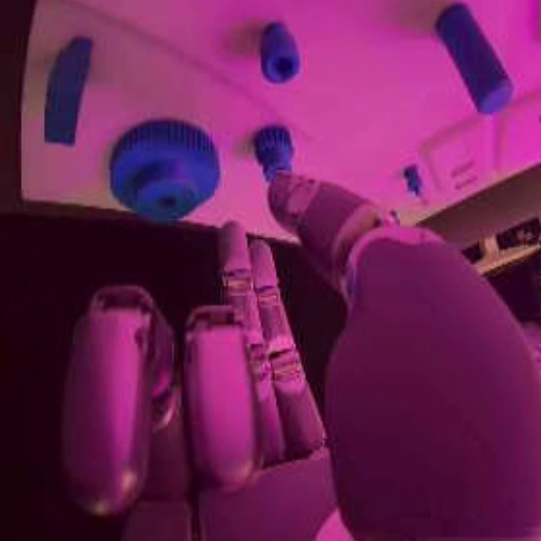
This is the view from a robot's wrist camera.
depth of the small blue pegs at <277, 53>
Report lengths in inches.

2.9 in or so.

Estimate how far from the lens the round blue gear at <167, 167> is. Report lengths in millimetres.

122 mm or so.

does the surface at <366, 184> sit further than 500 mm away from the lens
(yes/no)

No

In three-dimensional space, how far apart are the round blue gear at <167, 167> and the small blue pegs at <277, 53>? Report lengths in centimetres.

About 7.2 cm, straight-line.

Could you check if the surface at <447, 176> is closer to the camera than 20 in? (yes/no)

Yes

